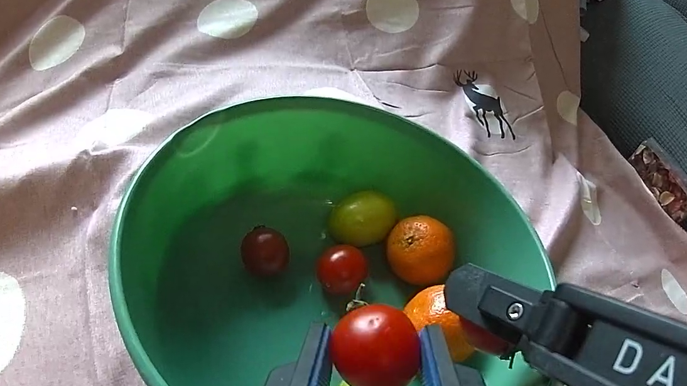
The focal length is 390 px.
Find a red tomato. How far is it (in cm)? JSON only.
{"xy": [373, 345], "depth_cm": 10.9}
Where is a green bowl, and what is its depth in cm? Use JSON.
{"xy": [206, 331], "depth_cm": 17.8}
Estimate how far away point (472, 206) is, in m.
0.23
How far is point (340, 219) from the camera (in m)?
0.23
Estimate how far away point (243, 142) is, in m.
0.20
